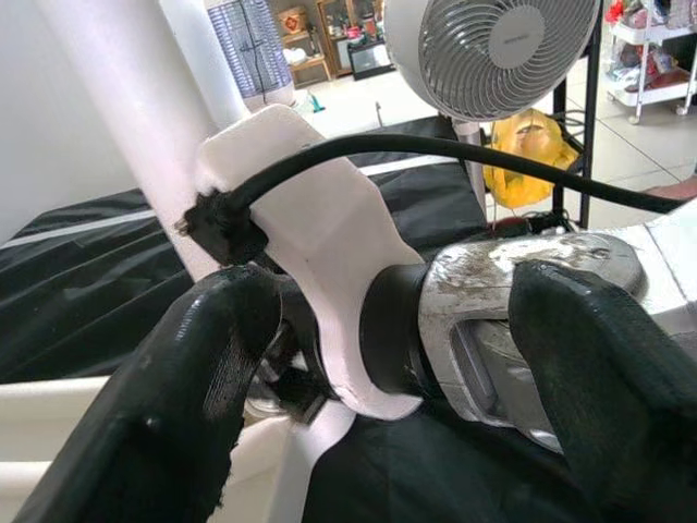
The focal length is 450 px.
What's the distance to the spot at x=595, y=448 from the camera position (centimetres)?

7.0

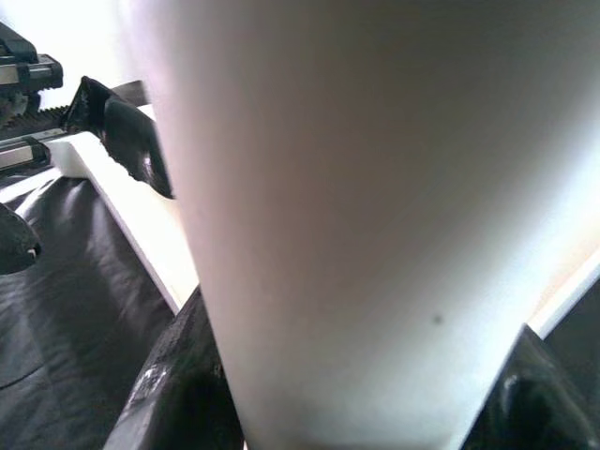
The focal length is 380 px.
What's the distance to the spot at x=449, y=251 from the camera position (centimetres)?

4.9

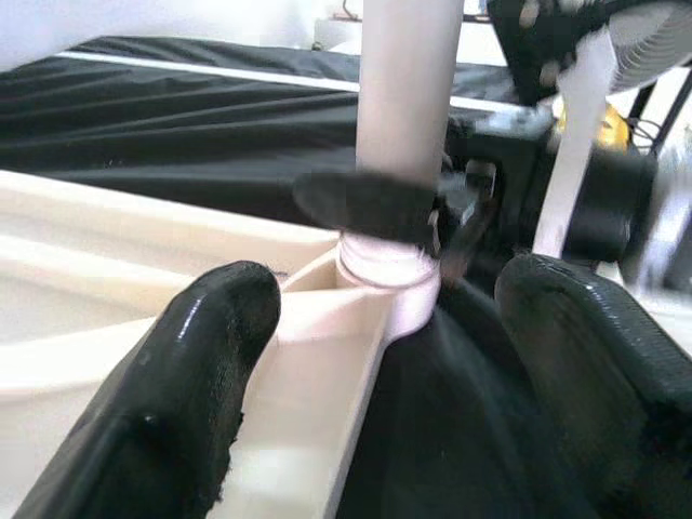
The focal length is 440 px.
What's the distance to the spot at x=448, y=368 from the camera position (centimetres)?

22.4

